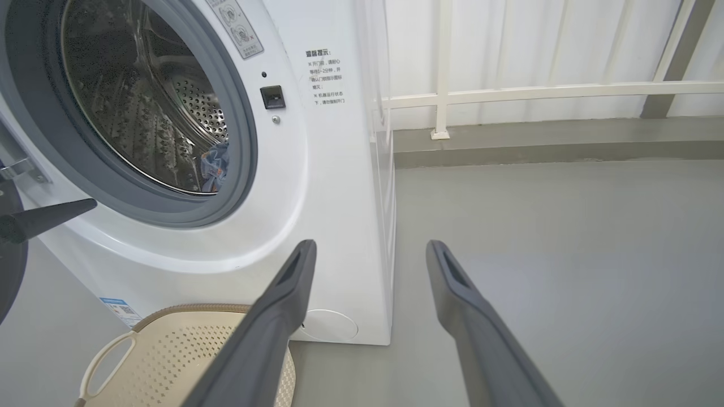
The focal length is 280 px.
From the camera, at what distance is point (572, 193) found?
803 millimetres

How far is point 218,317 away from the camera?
455 mm

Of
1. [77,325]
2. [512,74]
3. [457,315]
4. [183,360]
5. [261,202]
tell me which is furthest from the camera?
[512,74]

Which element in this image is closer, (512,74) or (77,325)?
(77,325)

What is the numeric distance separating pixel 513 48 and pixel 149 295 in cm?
117.7

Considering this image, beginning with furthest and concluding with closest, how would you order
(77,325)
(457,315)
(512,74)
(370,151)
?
(512,74), (77,325), (370,151), (457,315)

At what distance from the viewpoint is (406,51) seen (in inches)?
35.56

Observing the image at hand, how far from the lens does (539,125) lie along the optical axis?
41.86 inches

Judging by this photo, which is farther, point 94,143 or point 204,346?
point 204,346

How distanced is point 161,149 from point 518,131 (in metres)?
1.125

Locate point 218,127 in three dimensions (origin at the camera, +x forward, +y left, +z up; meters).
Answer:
(0.613, 0.324, 0.171)

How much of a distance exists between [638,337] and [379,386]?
0.441 m

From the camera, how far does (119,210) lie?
37.9 centimetres

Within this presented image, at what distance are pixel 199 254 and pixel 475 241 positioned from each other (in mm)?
594

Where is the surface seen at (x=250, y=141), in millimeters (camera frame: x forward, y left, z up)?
(299, 123, 68)

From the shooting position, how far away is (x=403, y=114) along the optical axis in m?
1.007

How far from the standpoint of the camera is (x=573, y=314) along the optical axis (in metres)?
0.491

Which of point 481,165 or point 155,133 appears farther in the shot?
point 481,165

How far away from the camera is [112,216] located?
391mm

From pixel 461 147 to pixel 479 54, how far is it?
30.9 cm

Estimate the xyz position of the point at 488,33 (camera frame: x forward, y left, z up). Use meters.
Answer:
(0.866, -0.405, 0.548)

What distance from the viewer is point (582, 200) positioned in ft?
2.505

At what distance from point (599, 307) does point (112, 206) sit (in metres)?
0.826
